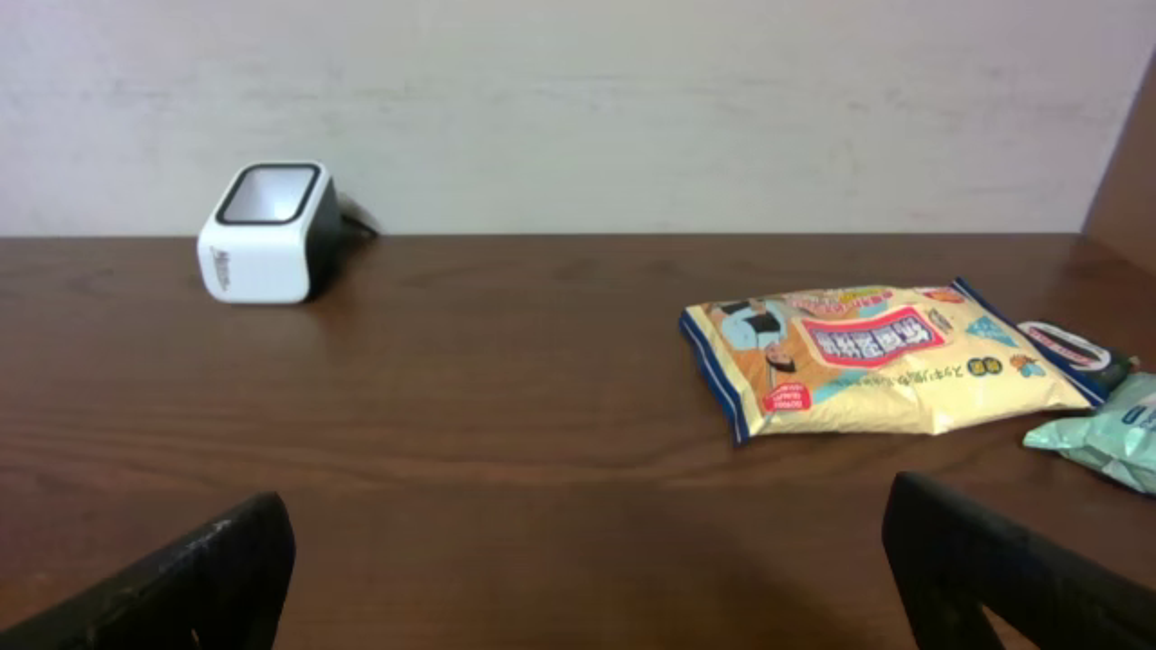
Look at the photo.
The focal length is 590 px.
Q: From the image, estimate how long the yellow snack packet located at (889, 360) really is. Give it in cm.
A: 21.3
